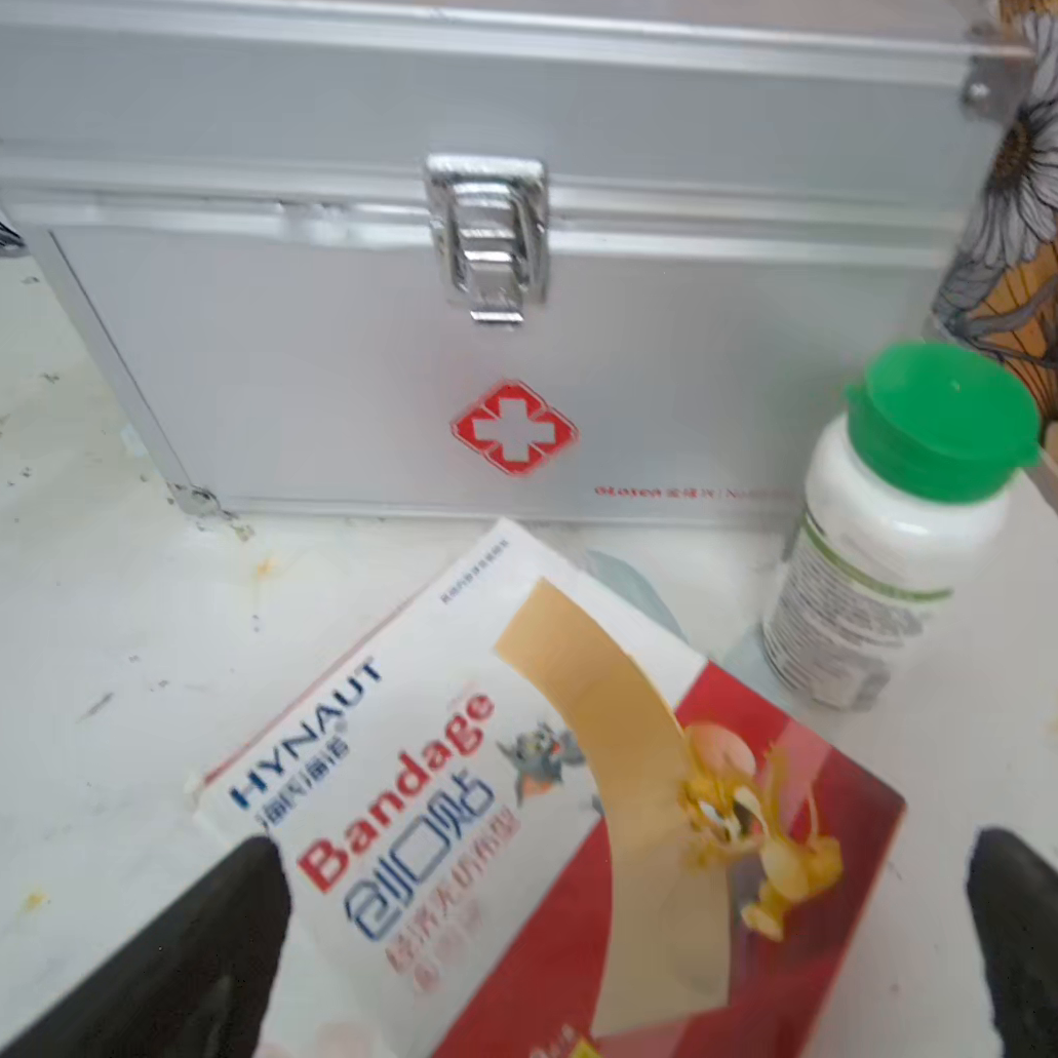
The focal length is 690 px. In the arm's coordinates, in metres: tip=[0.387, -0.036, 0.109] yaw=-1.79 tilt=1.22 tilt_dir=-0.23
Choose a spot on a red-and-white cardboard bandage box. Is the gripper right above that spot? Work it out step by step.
Red-and-white cardboard bandage box: pixel (564, 787)
Going straight down, the gripper lands at: (617, 961)
Gap right in the image ≈ -0.013 m
Gap up in the image ≈ 0.032 m
Image right, in the arm's axes = (cos(yaw), sin(yaw)) = (cos(-1.79), sin(-1.79)) = (-0.217, -0.976)
Image up, in the arm's axes = (-sin(yaw), cos(yaw)) = (0.976, -0.217)
Move = gap right * image right + gap up * image up = -0.013 * (-0.217, -0.976) + 0.032 * (0.976, -0.217) = (0.034, 0.006) m
New position = tip + move = (0.387, -0.036) + (0.034, 0.006) = (0.421, -0.030) m
Distance to move = sqrt(0.034^2 + 0.006^2) = 0.035 m
Lined up (within 0.02 m)? 0.035 >= 0.02, so no
